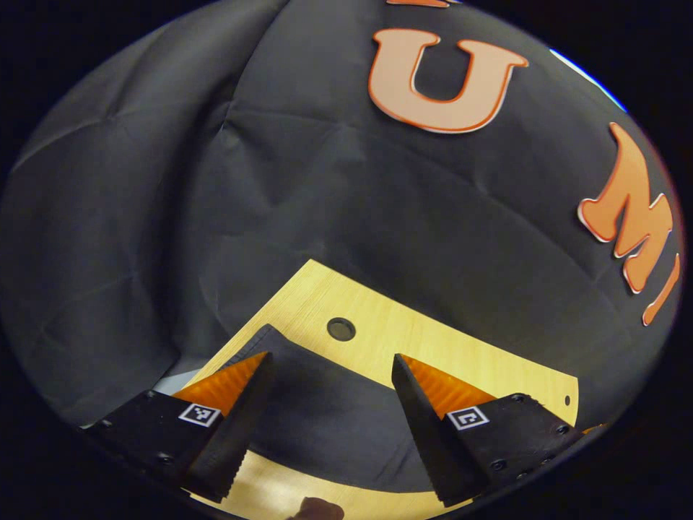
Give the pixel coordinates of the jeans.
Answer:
[322, 412]

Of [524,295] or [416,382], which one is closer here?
[416,382]

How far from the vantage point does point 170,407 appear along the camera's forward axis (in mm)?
56

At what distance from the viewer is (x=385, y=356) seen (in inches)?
15.06

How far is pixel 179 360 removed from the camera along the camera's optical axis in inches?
26.28

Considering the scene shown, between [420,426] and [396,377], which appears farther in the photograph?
[396,377]

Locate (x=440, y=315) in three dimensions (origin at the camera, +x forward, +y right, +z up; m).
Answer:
(0.486, 0.217, -0.142)

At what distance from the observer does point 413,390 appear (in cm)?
10.3

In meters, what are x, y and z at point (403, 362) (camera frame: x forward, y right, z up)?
(0.137, 0.038, -0.077)

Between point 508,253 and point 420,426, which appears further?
point 508,253

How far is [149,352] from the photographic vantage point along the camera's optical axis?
51.1 centimetres

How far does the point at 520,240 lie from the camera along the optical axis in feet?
1.099

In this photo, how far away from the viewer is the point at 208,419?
0.187 feet

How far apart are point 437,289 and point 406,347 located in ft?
0.502

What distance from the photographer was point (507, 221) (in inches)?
13.37

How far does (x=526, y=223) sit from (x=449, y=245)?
6.50 inches

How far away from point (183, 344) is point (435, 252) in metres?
0.900

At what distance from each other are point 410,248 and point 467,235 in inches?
4.76
